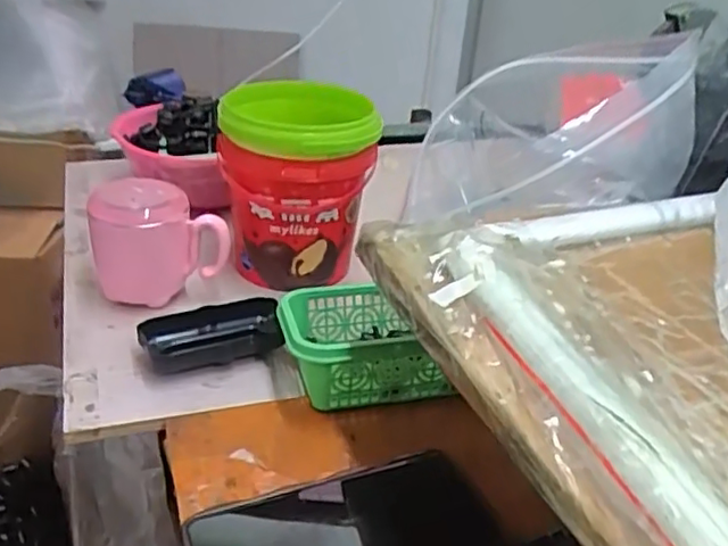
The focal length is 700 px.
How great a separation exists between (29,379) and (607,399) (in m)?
0.79

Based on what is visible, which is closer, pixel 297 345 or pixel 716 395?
pixel 716 395

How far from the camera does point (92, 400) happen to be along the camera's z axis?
472mm

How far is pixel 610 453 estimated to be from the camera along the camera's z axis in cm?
25.3

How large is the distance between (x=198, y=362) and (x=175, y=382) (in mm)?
25

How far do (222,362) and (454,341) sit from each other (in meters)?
0.23

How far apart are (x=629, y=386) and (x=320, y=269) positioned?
35.6cm

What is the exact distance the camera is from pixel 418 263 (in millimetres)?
390

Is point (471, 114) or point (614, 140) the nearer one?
point (614, 140)

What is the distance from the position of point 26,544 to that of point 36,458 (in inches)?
4.79

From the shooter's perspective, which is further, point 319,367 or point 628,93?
point 628,93

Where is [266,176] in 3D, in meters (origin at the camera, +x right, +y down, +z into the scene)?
(-0.077, -0.076, 0.552)

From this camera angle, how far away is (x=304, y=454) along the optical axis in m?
0.44

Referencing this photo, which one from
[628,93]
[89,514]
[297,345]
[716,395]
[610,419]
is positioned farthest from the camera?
[89,514]

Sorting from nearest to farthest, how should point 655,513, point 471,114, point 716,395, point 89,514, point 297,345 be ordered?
point 655,513, point 716,395, point 297,345, point 471,114, point 89,514

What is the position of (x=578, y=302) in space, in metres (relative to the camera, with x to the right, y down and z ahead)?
(0.107, 0.015, 0.358)

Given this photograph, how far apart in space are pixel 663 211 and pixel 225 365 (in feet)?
1.03

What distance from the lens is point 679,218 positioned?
17.41 inches

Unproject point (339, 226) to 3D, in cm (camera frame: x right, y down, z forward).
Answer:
(-2.1, -4.0, 60.6)

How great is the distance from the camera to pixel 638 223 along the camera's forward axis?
0.44 meters

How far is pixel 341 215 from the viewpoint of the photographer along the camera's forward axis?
59.7 cm

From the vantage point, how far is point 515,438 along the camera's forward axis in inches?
11.05

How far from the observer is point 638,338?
1.114 feet
